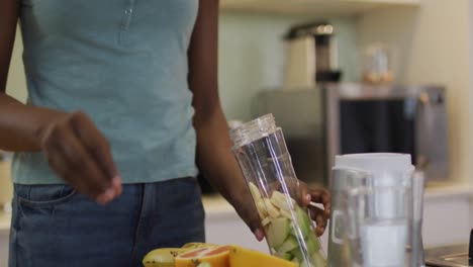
sensor-to-blender cup lid distance: 1.34 m
deeper object, the spot at (394, 199) vs the stainless steel appliance at pixel (361, 125): the stainless steel appliance at pixel (361, 125)
distant one of the spot at (291, 2), the spot at (91, 40): the spot at (291, 2)
viewer distance to the spot at (346, 144): 3.04 m
